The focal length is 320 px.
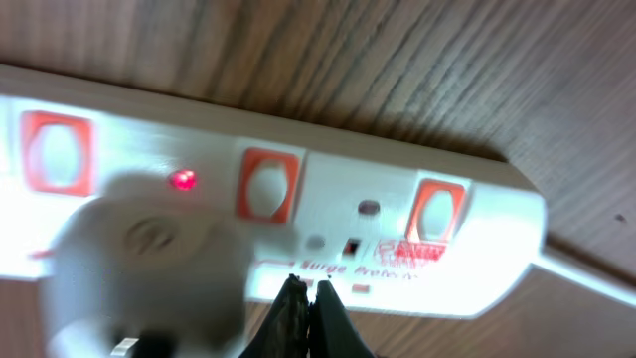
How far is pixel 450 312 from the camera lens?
14.1 cm

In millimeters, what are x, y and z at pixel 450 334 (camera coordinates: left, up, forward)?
(-89, -103, 211)

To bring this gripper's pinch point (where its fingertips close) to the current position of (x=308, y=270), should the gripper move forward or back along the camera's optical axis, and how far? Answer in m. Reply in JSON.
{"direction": "forward", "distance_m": 0.023}

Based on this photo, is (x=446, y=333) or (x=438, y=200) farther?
(x=446, y=333)

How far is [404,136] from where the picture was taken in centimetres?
11.8

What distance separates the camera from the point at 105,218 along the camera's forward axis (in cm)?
7.6

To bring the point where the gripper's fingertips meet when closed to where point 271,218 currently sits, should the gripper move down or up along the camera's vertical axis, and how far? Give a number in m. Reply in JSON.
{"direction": "up", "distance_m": 0.022}

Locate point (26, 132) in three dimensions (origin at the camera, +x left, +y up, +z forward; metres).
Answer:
(0.075, 0.012, 0.082)

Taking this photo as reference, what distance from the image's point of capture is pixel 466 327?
20.7 centimetres

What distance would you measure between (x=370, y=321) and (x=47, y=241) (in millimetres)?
165

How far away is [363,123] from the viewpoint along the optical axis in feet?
0.37

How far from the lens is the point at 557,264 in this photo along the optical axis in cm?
14.5

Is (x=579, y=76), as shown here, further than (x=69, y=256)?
Yes

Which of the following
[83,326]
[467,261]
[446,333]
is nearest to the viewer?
[83,326]

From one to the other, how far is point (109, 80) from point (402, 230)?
0.344 feet

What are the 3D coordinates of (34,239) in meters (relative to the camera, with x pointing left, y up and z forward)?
(0.088, -0.019, 0.100)

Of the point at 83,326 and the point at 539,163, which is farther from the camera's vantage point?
the point at 539,163

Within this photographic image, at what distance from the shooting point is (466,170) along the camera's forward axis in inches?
4.36

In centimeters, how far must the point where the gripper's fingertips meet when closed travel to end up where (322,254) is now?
2.0

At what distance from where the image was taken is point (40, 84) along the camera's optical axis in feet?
0.28

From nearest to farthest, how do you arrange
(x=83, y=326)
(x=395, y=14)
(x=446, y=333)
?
(x=83, y=326) → (x=395, y=14) → (x=446, y=333)

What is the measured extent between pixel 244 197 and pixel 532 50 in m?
0.10

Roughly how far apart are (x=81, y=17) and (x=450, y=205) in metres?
0.12

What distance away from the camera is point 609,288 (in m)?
0.16

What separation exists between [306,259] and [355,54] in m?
0.07

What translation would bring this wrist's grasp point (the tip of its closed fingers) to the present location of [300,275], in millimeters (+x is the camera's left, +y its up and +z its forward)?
(5, -1, 24)

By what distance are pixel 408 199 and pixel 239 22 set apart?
0.07 metres
